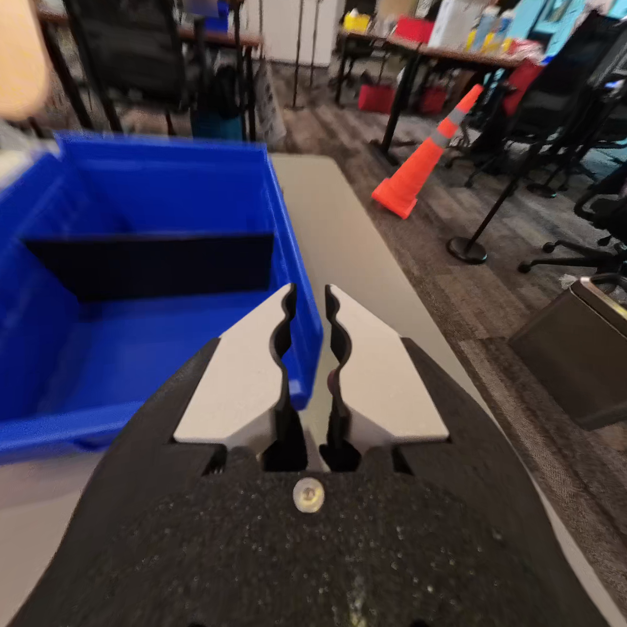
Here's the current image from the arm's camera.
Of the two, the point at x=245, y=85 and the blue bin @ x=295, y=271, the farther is the point at x=245, y=85.
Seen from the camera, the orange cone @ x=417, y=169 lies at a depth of 1.64 meters.
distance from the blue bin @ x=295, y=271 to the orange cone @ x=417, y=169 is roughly 1.82 meters
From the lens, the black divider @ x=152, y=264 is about 0.24 meters away.
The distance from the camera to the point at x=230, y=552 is 0.04 meters.
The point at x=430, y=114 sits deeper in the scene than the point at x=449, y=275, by 2.46 meters.
